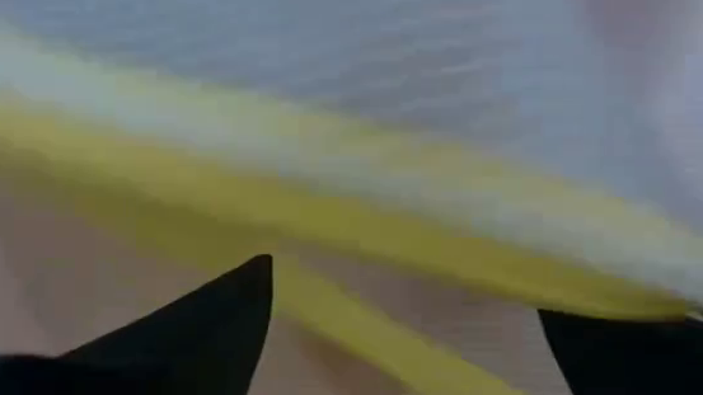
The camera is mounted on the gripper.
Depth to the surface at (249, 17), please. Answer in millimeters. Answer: 194 millimeters
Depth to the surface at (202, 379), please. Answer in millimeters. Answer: 67 millimeters
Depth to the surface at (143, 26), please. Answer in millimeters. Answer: 202 millimeters
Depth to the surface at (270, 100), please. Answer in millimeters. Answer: 186 millimeters
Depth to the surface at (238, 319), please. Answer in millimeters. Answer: 78 millimeters
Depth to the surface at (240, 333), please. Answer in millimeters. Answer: 80 millimeters
